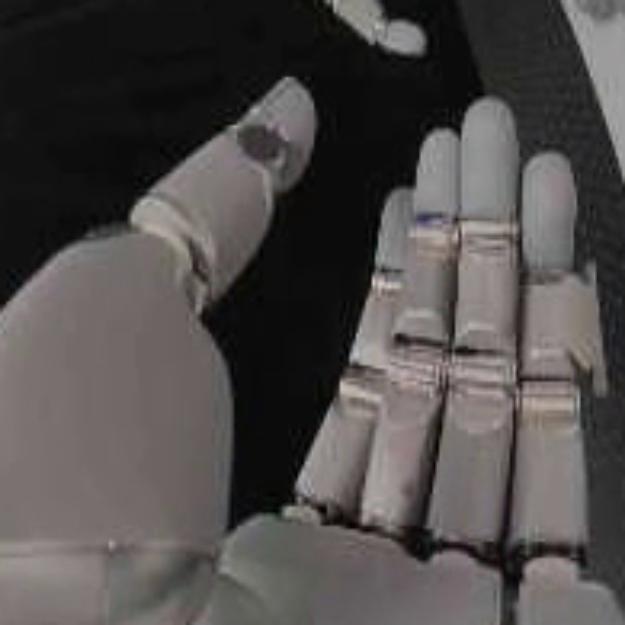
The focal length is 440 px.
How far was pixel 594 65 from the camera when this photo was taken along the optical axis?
0.220 metres

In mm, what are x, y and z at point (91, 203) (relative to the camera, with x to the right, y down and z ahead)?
(-428, -166, 767)

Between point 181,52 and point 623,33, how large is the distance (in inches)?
36.61

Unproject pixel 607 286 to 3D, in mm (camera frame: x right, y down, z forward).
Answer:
(185, -10, 240)

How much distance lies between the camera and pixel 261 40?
0.892 meters

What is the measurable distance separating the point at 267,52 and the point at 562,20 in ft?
2.423

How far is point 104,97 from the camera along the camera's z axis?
2.858ft

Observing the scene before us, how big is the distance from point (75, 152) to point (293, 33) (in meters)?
0.525

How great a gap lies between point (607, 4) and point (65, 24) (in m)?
1.299

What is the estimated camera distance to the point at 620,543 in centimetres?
21.9

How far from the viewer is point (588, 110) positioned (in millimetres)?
242

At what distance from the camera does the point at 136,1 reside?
3.275 ft

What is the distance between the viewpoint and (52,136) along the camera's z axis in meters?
0.840

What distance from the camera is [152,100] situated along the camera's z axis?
855 millimetres

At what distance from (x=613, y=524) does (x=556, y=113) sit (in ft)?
0.753

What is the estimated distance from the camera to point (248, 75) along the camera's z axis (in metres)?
0.851

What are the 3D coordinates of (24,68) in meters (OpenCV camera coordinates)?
(-0.782, -0.526, 0.948)
